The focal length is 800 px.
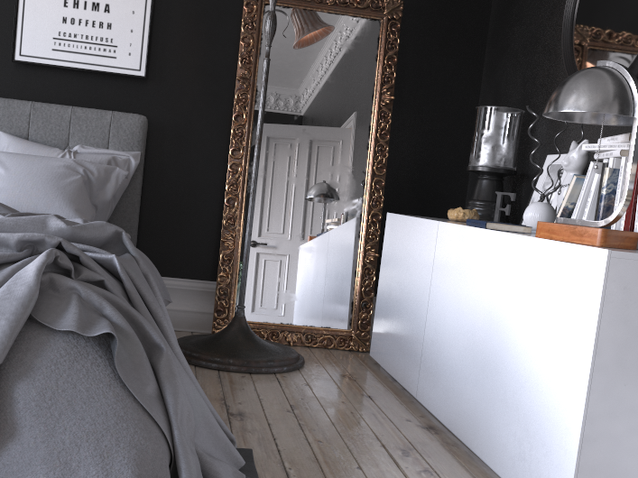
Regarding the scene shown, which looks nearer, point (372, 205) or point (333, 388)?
point (333, 388)

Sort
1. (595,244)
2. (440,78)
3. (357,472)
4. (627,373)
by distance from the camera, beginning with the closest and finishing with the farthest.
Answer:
(627,373) → (595,244) → (357,472) → (440,78)

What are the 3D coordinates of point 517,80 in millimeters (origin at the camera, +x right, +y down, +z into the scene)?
(1130, -902, 4668)

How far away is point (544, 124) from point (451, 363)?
156cm

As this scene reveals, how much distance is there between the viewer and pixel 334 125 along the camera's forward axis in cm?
498

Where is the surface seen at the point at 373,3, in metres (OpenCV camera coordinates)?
(0.33, -1.46, 5.03)

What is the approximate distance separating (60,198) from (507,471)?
2581 millimetres

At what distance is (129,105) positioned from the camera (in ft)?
15.9

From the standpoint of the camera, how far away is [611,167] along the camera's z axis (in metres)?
2.89

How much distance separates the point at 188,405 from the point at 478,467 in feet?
4.05

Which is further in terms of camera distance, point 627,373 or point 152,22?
point 152,22

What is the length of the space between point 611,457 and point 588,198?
1.07 meters

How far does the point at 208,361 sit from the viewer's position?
4.07 meters

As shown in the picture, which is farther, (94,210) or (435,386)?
(94,210)

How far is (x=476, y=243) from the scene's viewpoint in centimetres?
324

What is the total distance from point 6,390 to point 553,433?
5.26 ft

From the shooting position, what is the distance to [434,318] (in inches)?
143

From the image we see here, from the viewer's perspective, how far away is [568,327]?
245cm

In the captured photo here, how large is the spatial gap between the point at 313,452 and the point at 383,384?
50.7 inches

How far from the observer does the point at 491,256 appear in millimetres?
3079

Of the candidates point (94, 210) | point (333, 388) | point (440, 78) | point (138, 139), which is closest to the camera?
point (333, 388)

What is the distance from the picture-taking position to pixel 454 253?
3474 mm

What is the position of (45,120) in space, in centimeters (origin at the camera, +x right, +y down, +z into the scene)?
(-159, -69, 461)
